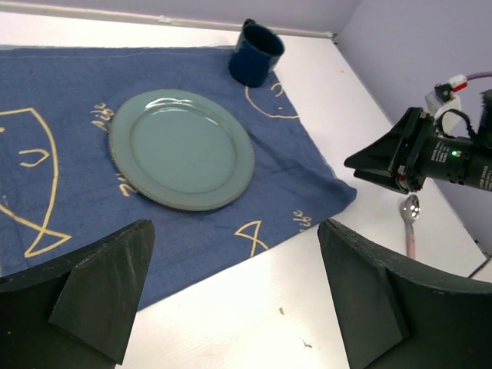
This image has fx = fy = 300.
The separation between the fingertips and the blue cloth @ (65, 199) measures 0.294 metres.
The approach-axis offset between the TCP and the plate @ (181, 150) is 0.252 metres.
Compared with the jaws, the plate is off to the left.
